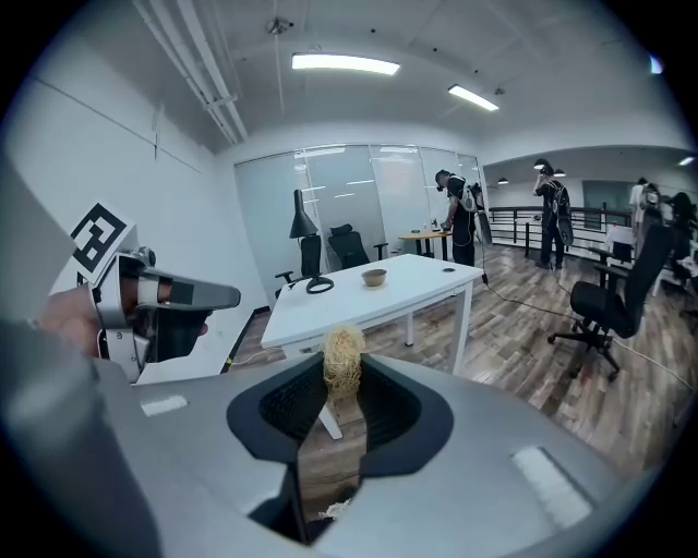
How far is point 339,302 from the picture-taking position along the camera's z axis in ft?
2.00

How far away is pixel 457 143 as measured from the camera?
2.69 m

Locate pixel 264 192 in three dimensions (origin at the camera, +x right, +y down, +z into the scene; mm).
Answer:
(-1208, -1227, 2150)

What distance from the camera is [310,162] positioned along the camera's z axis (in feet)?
7.22

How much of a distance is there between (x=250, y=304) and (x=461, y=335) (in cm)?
266.1

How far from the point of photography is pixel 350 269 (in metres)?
1.03

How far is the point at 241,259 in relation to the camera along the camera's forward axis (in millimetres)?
2234

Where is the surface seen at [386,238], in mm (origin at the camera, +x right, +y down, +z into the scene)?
(692, -639, 2753)

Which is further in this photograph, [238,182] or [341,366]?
[238,182]

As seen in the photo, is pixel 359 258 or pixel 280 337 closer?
pixel 280 337

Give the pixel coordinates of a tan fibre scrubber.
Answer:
(343, 359)

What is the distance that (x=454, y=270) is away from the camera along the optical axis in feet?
2.18

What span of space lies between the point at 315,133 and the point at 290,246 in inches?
73.09

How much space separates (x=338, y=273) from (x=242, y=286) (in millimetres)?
1946

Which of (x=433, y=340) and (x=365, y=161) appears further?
(x=365, y=161)

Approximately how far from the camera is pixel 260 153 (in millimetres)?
1971

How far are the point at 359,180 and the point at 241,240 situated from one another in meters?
2.04

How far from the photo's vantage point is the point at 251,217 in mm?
2186
